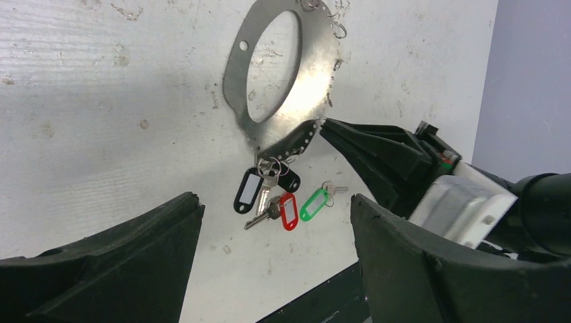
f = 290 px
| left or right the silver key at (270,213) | left |
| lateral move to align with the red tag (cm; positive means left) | -0.9 |
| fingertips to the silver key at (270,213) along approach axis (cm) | 7.9 |
